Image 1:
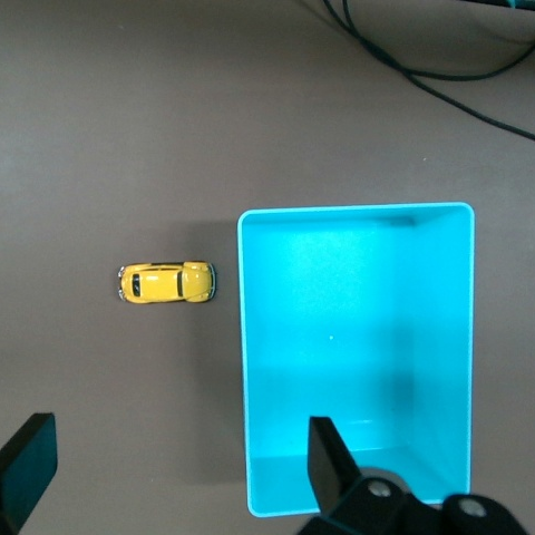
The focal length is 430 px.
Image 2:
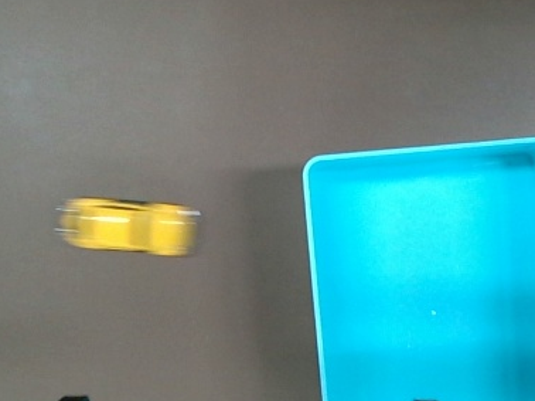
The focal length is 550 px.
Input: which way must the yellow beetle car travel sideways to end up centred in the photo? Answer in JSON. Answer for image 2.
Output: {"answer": "right"}
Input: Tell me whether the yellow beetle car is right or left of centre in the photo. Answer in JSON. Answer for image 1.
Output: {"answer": "left"}
